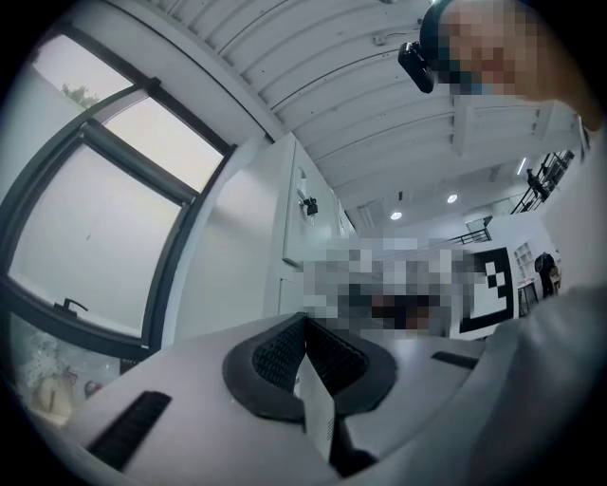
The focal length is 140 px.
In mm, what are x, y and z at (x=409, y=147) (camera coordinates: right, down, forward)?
(1208, -1103, 1274)

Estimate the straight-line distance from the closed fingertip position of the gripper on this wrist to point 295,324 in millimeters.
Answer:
24

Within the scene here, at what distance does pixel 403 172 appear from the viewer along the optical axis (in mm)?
1502

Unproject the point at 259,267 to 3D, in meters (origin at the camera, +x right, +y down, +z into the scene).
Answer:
(-0.067, 0.037, 0.200)

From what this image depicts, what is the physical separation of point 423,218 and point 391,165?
17.625 feet

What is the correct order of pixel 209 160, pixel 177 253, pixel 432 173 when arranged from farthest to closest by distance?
1. pixel 432 173
2. pixel 209 160
3. pixel 177 253

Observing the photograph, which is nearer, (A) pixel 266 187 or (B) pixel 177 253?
(A) pixel 266 187

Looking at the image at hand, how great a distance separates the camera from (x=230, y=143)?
106.0 cm

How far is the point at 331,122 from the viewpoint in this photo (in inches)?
46.29

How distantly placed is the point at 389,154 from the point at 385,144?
145mm

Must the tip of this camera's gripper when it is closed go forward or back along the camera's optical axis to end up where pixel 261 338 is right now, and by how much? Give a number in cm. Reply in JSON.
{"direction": "back", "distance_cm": 4.3}

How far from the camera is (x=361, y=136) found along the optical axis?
49.86 inches

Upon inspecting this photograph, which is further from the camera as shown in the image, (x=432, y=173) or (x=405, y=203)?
(x=405, y=203)

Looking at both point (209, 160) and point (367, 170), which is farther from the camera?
point (367, 170)

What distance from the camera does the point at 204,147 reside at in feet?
2.941

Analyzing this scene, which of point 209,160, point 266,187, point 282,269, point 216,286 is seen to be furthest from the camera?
point 209,160

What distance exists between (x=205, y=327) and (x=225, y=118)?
1.440 metres

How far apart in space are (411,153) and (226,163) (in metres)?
1.974

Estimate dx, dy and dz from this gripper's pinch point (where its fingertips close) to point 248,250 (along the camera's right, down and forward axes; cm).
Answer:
(-10.4, -4.0, 12.4)

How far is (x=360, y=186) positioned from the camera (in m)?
1.730

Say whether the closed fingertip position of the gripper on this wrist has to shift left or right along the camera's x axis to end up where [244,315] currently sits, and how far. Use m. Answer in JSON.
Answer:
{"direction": "left", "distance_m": 0.092}

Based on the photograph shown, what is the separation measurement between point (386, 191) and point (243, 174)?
1712mm

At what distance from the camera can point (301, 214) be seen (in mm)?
307

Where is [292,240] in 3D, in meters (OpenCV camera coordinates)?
(-0.023, -0.002, 0.254)

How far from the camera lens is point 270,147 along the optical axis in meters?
0.442

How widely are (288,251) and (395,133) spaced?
1.803 meters

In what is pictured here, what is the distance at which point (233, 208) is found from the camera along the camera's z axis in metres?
0.365
